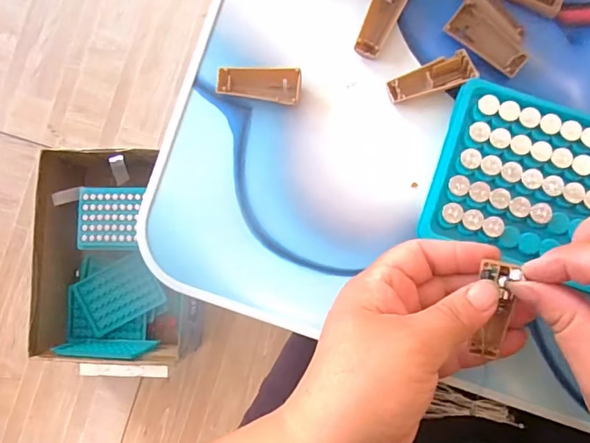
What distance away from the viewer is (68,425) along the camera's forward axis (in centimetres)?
80.2

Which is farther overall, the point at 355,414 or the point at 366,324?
the point at 366,324

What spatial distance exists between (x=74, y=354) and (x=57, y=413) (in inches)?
8.58

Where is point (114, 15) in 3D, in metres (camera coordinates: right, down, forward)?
(-0.324, -0.371, 0.861)

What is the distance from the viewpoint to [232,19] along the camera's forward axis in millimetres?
293

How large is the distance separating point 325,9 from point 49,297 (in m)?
0.636

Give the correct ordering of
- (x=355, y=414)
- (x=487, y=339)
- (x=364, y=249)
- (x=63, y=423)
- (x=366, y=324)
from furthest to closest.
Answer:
(x=63, y=423), (x=364, y=249), (x=487, y=339), (x=366, y=324), (x=355, y=414)

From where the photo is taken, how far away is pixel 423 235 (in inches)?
10.27

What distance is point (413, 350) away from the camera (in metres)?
0.201

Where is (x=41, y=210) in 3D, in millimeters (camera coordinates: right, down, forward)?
(-374, -16, 701)

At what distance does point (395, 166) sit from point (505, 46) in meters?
0.094

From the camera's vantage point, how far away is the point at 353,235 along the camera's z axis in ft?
0.910

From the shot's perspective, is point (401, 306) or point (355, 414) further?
point (401, 306)

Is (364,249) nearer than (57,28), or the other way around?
(364,249)

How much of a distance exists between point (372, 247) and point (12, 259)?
78.3 cm

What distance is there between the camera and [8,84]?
34.29 inches

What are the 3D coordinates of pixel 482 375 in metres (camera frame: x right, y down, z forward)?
(0.114, 0.093, 0.278)

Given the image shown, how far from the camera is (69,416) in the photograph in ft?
2.638

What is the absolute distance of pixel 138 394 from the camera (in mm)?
804

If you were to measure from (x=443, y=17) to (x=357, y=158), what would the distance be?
9.9 cm

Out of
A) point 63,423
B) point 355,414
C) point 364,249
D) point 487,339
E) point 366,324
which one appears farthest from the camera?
point 63,423

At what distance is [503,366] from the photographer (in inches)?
10.93

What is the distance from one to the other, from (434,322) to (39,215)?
660mm
